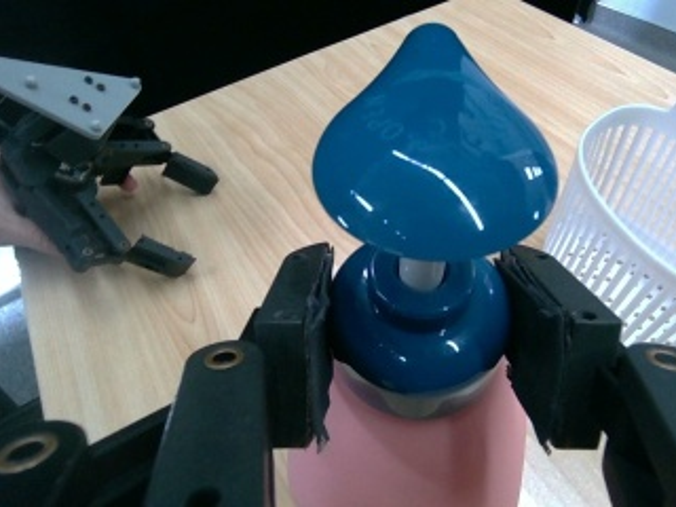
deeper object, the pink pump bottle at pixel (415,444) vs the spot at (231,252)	The spot at (231,252).
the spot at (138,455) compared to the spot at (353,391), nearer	The spot at (138,455).
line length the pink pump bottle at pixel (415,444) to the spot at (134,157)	338 millimetres.
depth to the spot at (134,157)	358 millimetres.
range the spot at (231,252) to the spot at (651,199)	298 millimetres.
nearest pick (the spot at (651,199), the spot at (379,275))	The spot at (379,275).
